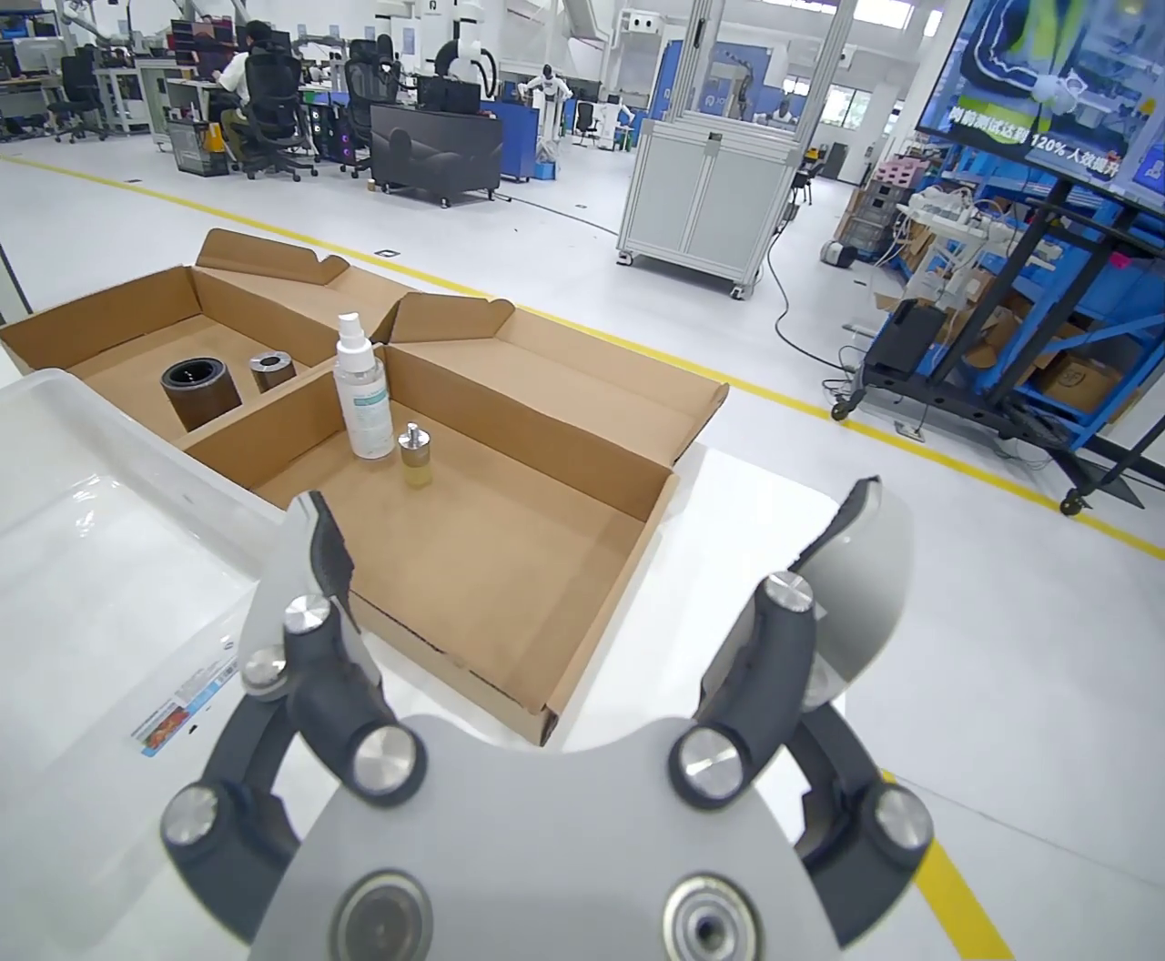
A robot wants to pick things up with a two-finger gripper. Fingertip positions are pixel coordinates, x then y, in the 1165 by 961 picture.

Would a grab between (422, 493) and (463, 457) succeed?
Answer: No

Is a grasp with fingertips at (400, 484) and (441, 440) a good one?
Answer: Yes

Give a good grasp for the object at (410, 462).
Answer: [[389, 461], [442, 456]]

